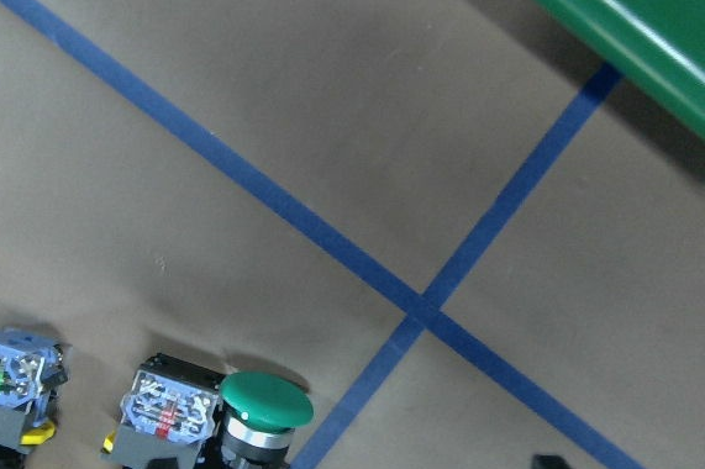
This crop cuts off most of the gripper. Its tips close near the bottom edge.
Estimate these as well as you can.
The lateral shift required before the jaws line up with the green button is 29 millimetres to the left.
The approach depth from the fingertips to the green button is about 52 millimetres.
